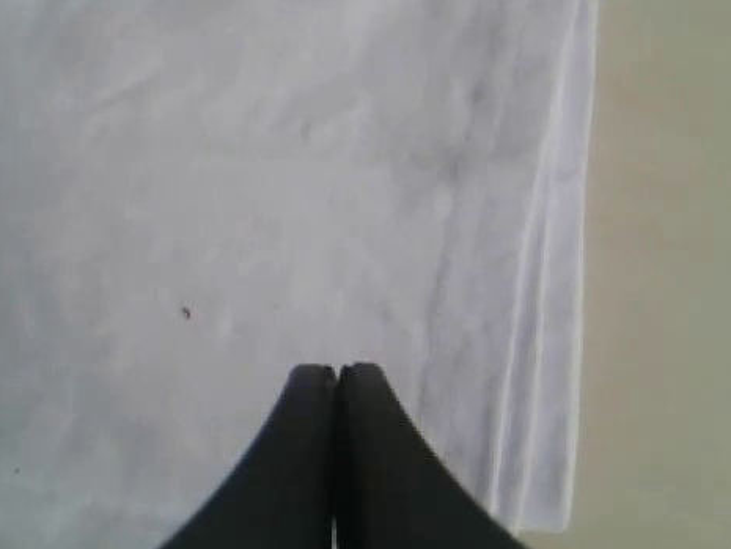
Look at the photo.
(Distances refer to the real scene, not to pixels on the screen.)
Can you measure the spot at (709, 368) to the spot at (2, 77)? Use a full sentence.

The spot at (2, 77) lies at a distance from the spot at (709, 368) of about 217 mm.

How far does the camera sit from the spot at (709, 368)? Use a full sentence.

In this image, the depth of the spot at (709, 368) is roughly 205 mm.

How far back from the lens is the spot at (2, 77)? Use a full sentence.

The distance from the camera to the spot at (2, 77) is 231 mm.

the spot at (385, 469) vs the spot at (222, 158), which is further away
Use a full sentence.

When the spot at (385, 469) and the spot at (222, 158) are compared by camera distance, the farther is the spot at (222, 158).

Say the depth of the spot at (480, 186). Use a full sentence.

The spot at (480, 186) has a depth from the camera of 214 mm.

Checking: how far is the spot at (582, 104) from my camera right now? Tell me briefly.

The spot at (582, 104) is at a depth of 212 mm.

